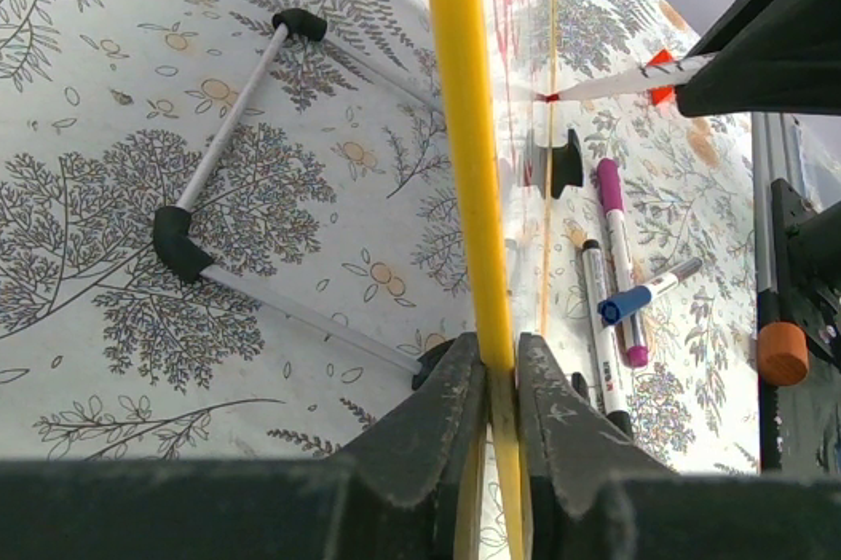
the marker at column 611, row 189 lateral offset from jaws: Right 6.3 cm.
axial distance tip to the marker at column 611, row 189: 21.6 cm.
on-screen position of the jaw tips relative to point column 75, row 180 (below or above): Below.
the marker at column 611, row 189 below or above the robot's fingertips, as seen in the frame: Above.
